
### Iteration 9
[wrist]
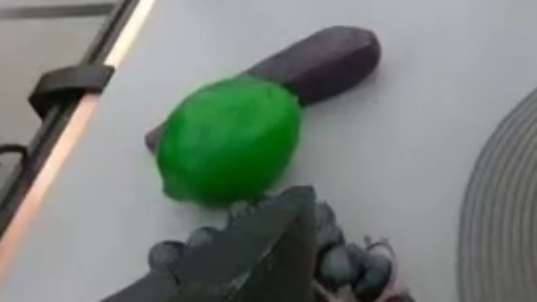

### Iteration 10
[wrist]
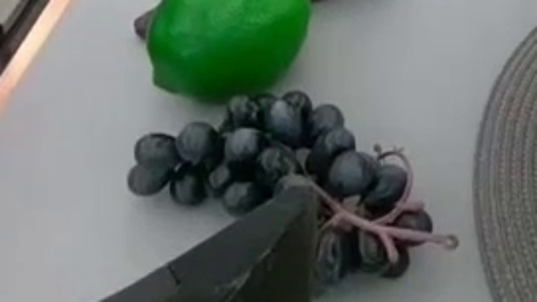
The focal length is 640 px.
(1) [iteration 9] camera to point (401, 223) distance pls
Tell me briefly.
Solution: Its depth is about 0.348m.
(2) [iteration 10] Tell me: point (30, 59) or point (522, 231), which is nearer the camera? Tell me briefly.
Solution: The closer one is point (522, 231).
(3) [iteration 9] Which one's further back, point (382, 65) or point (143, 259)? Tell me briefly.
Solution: Point (382, 65) sits farther back.
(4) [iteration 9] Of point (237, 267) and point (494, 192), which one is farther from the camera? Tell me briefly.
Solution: It would be point (494, 192).
